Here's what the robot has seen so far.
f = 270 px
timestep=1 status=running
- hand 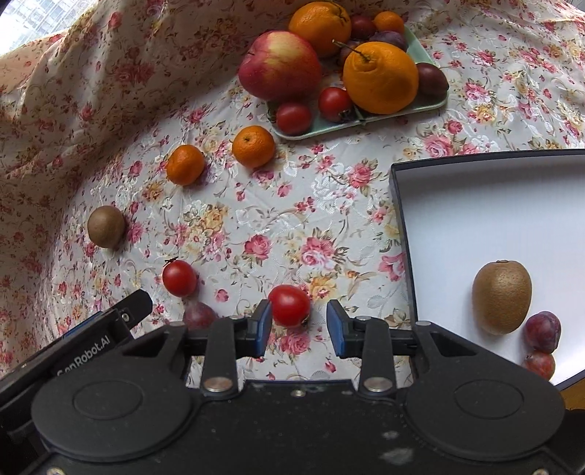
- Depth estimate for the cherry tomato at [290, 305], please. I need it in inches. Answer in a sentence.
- Its depth is about 8.0 inches.
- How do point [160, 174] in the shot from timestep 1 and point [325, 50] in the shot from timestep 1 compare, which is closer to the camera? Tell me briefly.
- Going with point [325, 50] in the shot from timestep 1.
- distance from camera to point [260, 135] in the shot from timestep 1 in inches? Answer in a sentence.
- It's roughly 9.2 inches from the lens.
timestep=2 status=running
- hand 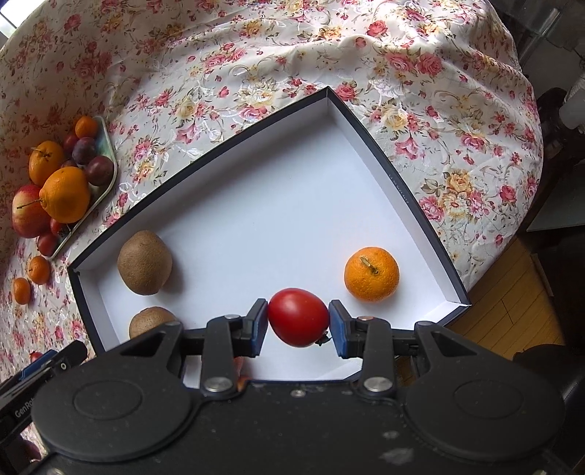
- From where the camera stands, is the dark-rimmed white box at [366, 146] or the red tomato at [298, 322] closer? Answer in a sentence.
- The nearer one is the red tomato.
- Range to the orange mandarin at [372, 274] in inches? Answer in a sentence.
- Its depth is about 7.5 inches.
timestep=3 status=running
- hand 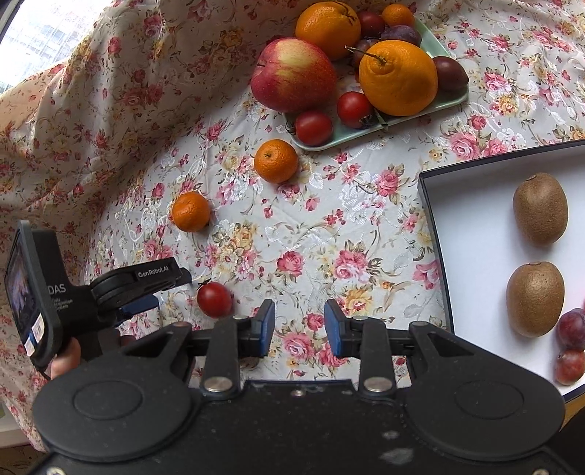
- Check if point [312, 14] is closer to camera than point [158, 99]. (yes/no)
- Yes
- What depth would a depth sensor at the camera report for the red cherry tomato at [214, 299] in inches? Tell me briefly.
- 9.6 inches or so.
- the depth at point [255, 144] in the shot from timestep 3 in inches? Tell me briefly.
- 10.8 inches.
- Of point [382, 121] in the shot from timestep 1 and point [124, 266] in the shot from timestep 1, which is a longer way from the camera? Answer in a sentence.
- Point [124, 266] in the shot from timestep 1 lies farther out.
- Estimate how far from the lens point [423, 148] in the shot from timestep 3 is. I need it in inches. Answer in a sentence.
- I'd say 8.4 inches.
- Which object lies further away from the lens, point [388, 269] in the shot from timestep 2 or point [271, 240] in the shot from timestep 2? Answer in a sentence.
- I'd go with point [271, 240] in the shot from timestep 2.
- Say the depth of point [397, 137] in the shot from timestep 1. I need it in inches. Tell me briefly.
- Estimated at 9.0 inches.
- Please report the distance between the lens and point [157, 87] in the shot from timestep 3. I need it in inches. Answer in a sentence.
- The camera is 9.7 inches from point [157, 87] in the shot from timestep 3.
